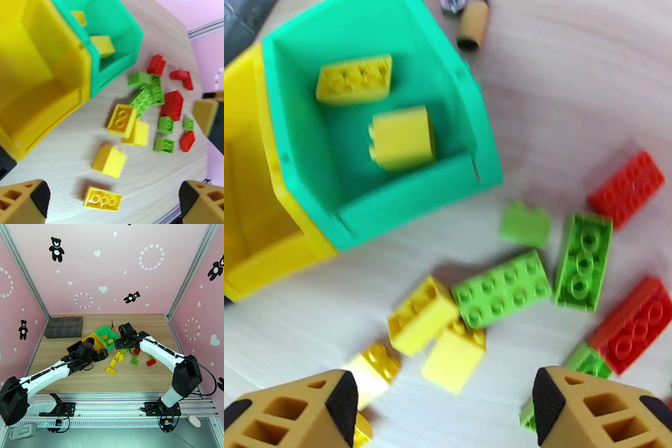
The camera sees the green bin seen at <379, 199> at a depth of seven inches.
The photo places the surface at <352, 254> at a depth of nine inches.
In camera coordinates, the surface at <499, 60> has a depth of nine inches.
